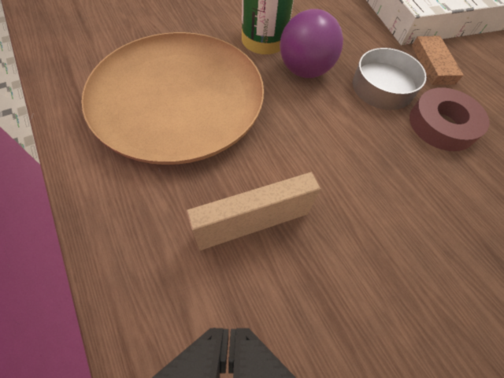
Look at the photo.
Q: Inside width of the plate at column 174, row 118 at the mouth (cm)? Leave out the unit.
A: 17.7
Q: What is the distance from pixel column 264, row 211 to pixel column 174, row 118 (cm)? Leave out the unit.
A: 15.1
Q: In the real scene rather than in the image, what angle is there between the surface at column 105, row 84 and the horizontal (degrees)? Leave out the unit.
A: 28
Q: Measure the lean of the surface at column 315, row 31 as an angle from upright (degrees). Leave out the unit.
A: 55
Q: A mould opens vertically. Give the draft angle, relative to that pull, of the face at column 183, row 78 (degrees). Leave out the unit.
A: 90
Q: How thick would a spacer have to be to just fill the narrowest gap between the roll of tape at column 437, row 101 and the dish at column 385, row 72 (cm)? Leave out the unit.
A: 0.5
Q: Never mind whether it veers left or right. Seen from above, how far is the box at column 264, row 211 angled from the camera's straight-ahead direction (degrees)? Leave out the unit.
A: 65
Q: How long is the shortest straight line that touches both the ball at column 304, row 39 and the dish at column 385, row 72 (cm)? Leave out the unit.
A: 2.4
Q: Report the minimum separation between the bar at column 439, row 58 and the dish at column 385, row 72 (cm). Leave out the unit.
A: 2.4
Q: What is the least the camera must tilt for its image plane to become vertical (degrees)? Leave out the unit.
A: 61
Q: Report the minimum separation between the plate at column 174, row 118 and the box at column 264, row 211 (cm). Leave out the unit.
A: 6.0
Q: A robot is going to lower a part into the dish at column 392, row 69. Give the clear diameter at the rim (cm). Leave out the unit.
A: 6.9
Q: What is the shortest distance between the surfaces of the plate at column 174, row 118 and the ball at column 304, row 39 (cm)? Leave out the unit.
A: 3.0
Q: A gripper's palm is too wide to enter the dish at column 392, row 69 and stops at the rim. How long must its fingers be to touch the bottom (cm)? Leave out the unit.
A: 1.8
